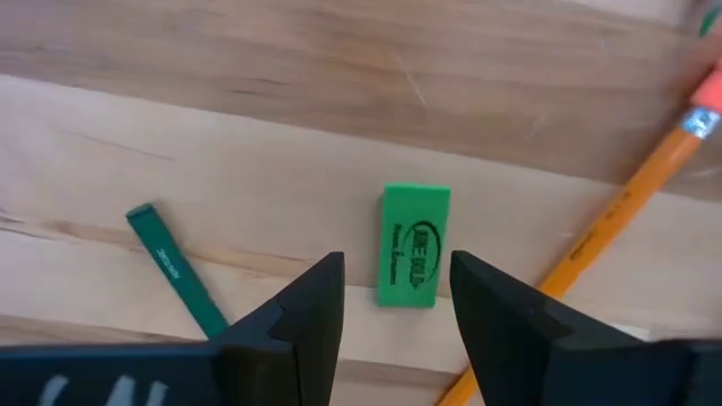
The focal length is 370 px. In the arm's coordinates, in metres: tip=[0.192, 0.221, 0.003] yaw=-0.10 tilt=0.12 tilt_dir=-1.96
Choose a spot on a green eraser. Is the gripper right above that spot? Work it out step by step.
Green eraser: pixel (412, 245)
Where the gripper would land: (402, 250)
Error right in the image: about 0.003 m
Error up in the image: about 0.002 m
Image right, in the arm's axes = (cos(yaw), sin(yaw)) = (cos(-0.10), sin(-0.10)) = (0.995, -0.100)
Image up, in the arm's axes = (-sin(yaw), cos(yaw)) = (0.100, 0.995)
Move = error right * image right + error up * image up = 0.003 * (0.995, -0.100) + 0.002 * (0.100, 0.995) = (0.003, 0.002) m
Goal = tip + move = (0.192, 0.221) + (0.003, 0.002) = (0.195, 0.223) m
Length of the move = sqrt(0.003^2 + 0.002^2) = 0.004 m
Lined up (within 0.02 m)? 0.004 < 0.02, so yes
